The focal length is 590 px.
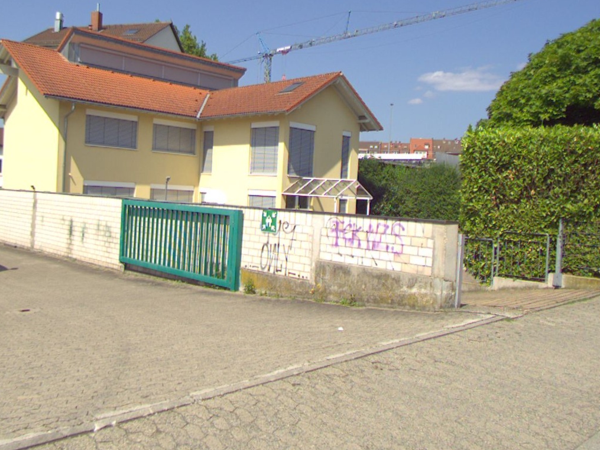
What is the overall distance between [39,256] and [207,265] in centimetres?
739

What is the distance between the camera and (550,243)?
11796 mm

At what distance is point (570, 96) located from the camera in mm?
13188

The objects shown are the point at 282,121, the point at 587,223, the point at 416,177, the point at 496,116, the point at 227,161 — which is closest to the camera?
the point at 587,223

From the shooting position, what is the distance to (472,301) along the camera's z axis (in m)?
9.62

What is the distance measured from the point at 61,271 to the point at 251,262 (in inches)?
222

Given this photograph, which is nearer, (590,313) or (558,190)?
(590,313)

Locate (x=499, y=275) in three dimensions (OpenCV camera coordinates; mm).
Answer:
(4115, 1002, 13169)

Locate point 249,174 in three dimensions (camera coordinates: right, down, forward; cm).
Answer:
(-255, -241, 2890)

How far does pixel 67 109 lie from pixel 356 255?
800 inches

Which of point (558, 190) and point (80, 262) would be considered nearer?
point (558, 190)

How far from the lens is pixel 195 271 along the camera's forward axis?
1184 centimetres

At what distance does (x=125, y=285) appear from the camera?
37.9 ft

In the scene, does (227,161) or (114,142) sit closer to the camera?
(114,142)

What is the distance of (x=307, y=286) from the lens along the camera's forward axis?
32.8 ft

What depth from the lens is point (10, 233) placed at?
1883 cm

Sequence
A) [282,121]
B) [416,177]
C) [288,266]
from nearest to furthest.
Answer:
1. [288,266]
2. [282,121]
3. [416,177]

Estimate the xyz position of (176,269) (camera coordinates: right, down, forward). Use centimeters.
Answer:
(-263, 92, 1224)

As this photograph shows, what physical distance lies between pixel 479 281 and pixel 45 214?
12200 millimetres

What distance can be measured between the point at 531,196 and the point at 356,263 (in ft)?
14.9

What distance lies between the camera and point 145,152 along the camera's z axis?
28.7 meters

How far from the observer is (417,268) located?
8.72m

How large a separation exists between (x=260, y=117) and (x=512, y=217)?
18002 millimetres
